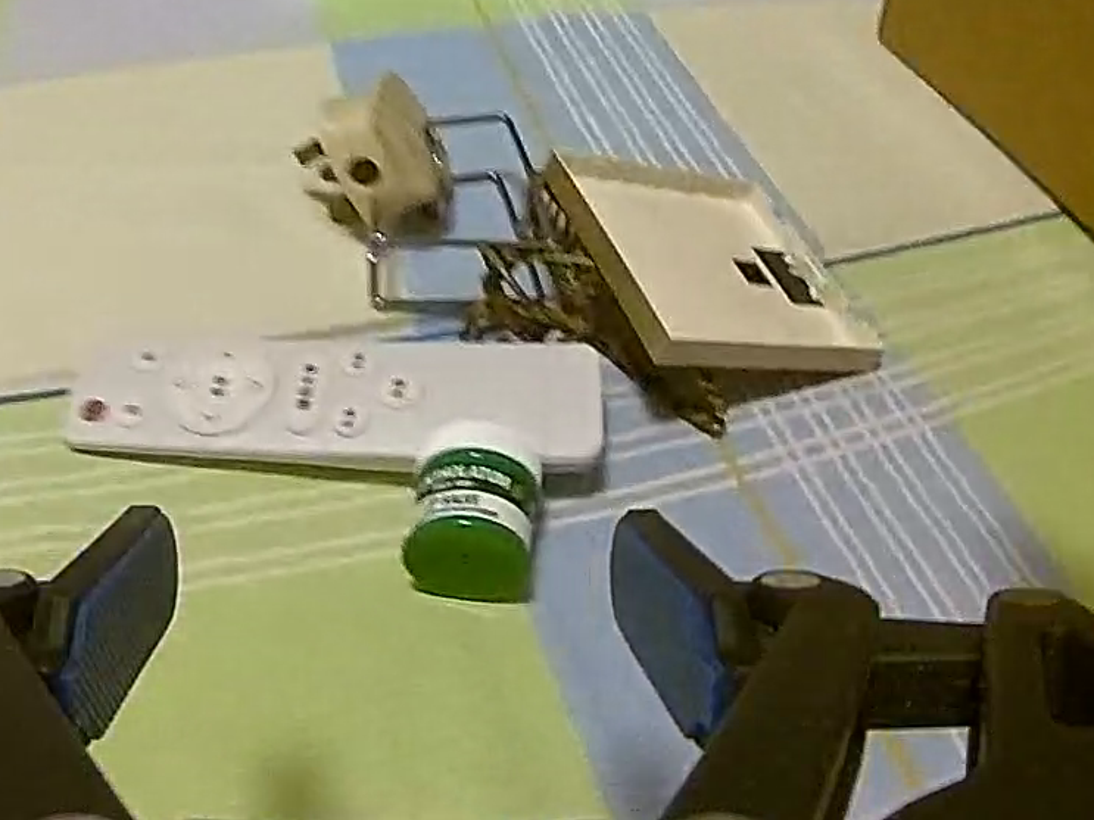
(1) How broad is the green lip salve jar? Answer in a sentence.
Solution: It measures about 2.7 cm.
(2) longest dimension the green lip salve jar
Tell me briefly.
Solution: close to 4.4 cm
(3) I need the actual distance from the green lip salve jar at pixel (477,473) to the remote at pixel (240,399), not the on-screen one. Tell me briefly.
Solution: Around 7.2 cm, point to point.
